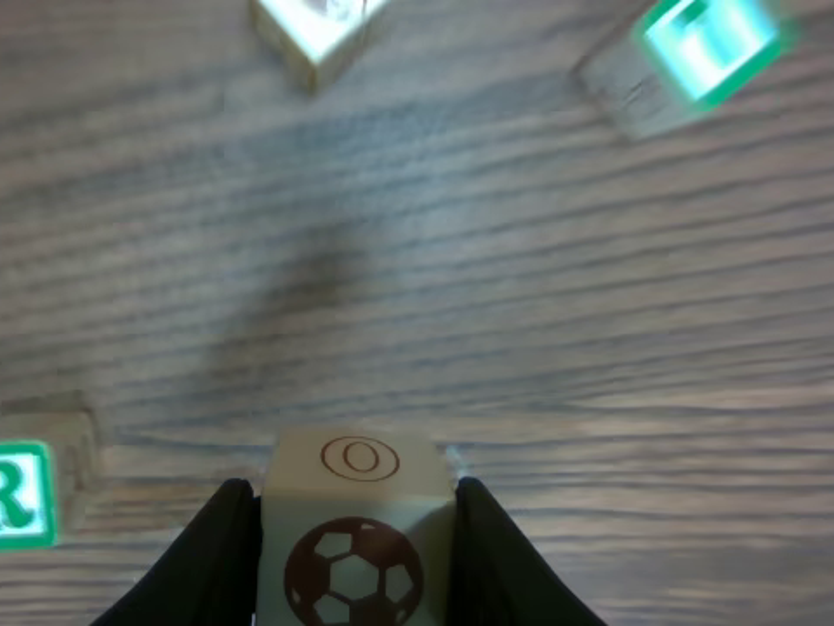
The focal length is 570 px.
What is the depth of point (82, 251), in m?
0.172
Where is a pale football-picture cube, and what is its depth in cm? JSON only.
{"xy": [357, 492], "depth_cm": 8.2}
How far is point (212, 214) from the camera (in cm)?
17.2
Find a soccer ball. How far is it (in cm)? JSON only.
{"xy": [353, 566], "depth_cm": 8.0}
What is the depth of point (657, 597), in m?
0.189
